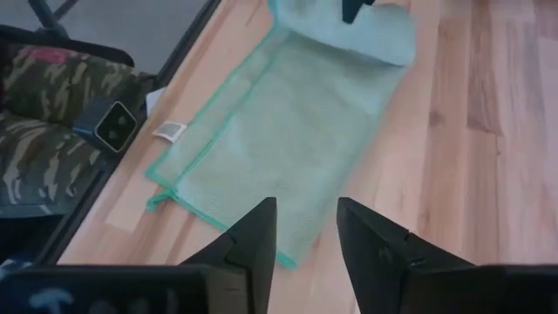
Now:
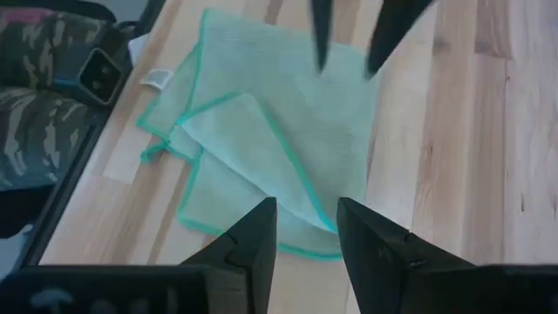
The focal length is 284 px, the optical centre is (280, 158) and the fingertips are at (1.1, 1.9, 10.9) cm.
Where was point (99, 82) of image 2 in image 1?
[115, 133]
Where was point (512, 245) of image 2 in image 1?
out of view
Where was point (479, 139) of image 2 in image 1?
[474, 210]
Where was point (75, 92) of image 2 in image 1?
[90, 139]
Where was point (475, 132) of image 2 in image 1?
[470, 202]
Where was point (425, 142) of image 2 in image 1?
[422, 209]
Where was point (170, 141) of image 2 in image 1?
[177, 190]
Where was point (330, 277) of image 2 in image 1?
out of view
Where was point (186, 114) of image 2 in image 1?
[193, 166]
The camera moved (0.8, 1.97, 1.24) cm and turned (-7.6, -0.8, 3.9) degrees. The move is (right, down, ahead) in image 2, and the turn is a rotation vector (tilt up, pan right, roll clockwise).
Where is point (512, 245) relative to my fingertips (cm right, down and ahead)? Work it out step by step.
In image 1: out of view, so can't triangulate
Estimated depth: about 24.2 cm
Right of the camera: about 20.0 cm
Down from the camera: about 7.5 cm
Offset = (right, down, depth) - fingertips = (20.0, 7.5, 24.2) - (1.1, 1.9, 10.9) = (18.9, 5.6, 13.3) cm
Between the fingers? no
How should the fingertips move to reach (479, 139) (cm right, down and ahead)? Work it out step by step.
In image 1: (474, 210)
Lens distortion: small
With the camera's turn undone = (474, 210) rotated by (7.6, 0.8, -3.9) degrees = (479, 159)
Disparity in y = 159 - 139 = 20 px
Pixels from centre = 159 - 158 = 1 px
Depth = (focal length * move down - pixels from centre * move ahead) / disparity = (284 * 1.97 - 1 * 1.24) / 20 = (559.48 - 1.24) / 20 = 558.24 / 20 = 27.9 cm
Right of the camera: about 19.9 cm
Down from the camera: about -1.8 cm
Offset = (right, down, depth) - fingertips = (19.9, -1.8, 27.9) - (1.1, 1.9, 10.9) = (18.8, -3.7, 17.0) cm
Between the fingers? no
